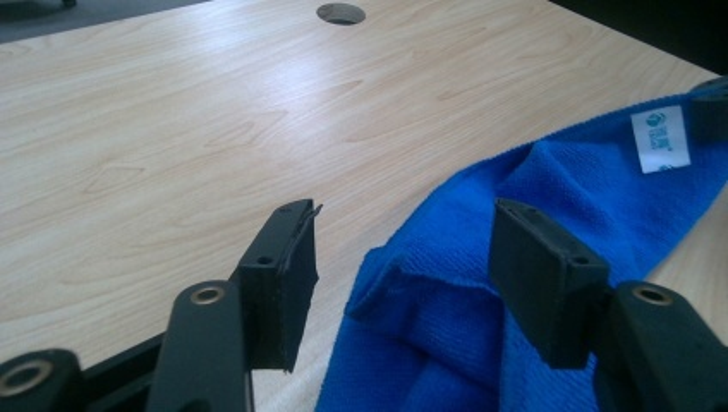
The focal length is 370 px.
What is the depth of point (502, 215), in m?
0.094
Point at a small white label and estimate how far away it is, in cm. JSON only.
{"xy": [658, 124], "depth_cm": 19.1}
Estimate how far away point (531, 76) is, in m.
0.332
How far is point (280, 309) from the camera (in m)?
0.072
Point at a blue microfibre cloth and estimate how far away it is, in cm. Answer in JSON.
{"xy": [433, 351], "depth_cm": 15.3}
